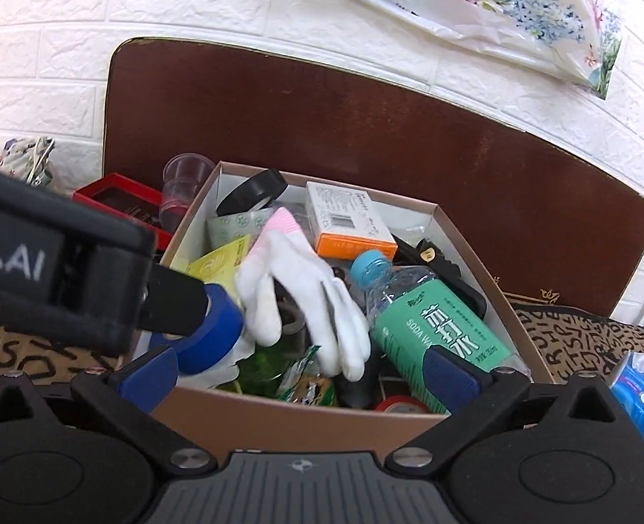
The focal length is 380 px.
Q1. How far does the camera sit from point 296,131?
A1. Roughly 39.9 centimeters.

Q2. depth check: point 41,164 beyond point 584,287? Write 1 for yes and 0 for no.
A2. 0

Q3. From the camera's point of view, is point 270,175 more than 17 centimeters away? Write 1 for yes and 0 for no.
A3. 1

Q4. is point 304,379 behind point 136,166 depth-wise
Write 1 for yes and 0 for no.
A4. 0

